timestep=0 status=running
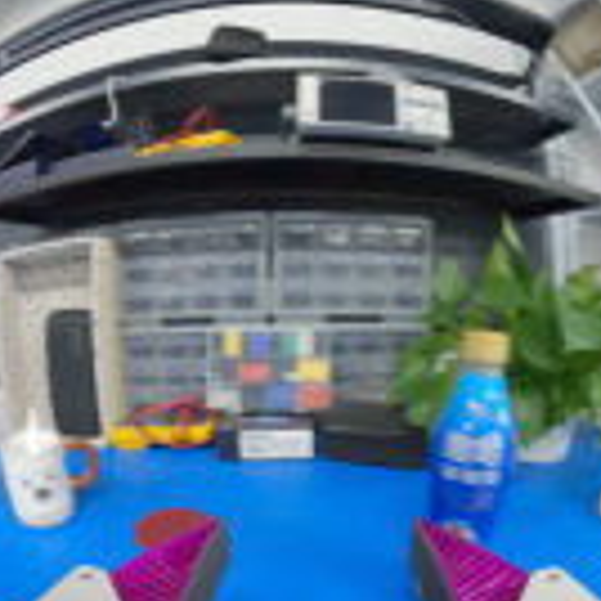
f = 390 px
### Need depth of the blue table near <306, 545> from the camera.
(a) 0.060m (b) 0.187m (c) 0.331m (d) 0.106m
c

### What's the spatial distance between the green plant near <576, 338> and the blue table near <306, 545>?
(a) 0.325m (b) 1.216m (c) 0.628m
a

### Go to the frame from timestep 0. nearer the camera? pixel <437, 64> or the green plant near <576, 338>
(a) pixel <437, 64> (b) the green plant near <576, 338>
b

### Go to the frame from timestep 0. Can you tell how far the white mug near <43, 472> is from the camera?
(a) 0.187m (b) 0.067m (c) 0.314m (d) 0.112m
c

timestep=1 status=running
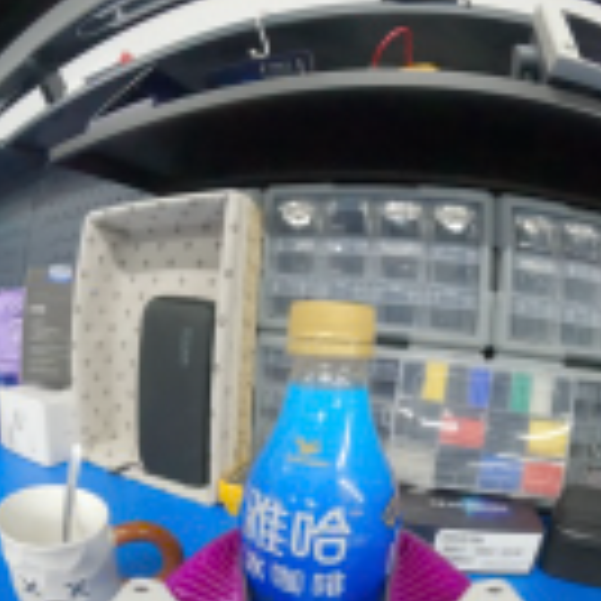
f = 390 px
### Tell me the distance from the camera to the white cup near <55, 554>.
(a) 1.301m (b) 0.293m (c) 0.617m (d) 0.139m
d

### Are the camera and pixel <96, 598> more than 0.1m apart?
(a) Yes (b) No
a

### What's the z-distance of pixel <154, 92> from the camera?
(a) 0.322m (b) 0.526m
b

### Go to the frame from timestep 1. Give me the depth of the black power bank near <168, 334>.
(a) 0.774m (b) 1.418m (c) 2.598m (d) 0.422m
d

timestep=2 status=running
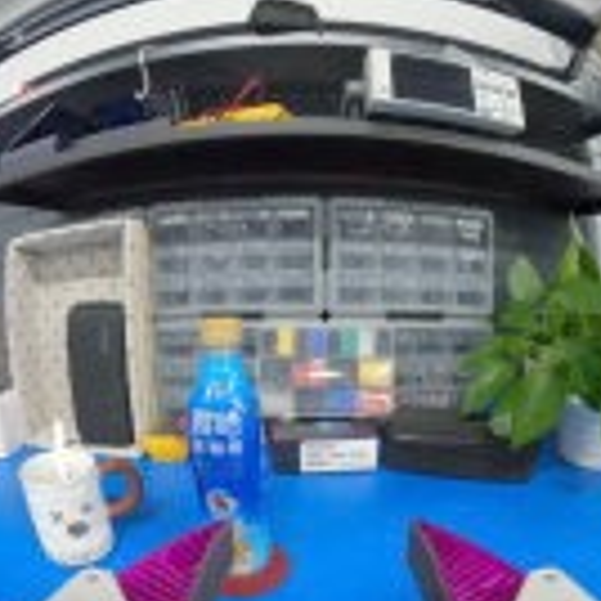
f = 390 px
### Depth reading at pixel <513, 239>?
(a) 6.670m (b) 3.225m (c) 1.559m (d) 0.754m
d

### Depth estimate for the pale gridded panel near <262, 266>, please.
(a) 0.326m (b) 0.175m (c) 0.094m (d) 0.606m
d

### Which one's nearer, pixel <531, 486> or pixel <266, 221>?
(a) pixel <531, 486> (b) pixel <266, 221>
a

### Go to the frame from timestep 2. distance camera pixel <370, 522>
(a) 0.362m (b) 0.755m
a

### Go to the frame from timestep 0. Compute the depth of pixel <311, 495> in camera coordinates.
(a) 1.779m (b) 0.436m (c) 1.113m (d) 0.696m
b

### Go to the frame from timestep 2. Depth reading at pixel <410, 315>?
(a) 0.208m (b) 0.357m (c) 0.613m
c

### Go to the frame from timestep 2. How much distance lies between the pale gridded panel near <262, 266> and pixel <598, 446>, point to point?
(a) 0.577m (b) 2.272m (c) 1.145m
a

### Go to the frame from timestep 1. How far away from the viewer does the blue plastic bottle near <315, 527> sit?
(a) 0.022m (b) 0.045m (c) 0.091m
c

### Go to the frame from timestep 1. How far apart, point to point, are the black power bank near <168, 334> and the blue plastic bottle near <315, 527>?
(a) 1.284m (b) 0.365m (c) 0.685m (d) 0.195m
b

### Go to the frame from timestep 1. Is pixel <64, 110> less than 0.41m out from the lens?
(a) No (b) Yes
a

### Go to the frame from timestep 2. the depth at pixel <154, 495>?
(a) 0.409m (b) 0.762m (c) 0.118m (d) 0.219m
a

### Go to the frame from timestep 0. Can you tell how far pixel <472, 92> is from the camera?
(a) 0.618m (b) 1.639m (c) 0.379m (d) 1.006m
a

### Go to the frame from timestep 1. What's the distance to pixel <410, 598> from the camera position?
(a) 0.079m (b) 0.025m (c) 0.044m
a

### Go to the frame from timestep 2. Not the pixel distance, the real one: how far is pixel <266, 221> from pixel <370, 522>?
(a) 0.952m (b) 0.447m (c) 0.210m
b

